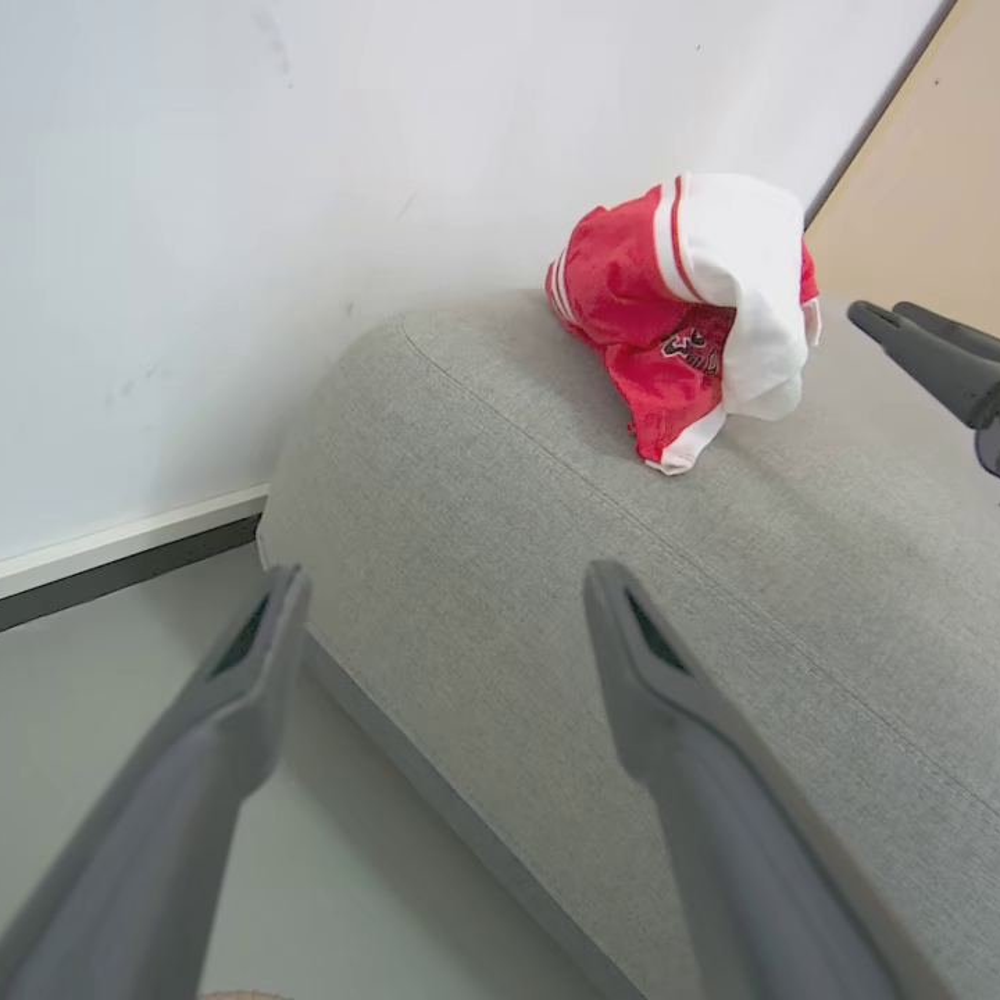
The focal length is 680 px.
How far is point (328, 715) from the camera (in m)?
0.61
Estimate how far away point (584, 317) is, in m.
0.41
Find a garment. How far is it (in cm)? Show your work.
Pixel: (678, 275)
Edges: (642, 196), (767, 419)
Span in pixels = sqrt((767 - 642)**2 + (419 - 196)**2) = 256 px
True span ~ 14.1 cm
Depth = focal length * true span / span in pixels = 680 * 14.1 / 256 = 37.5 cm
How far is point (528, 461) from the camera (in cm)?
40.1
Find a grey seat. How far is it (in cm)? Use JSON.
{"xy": [893, 622], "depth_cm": 33.9}
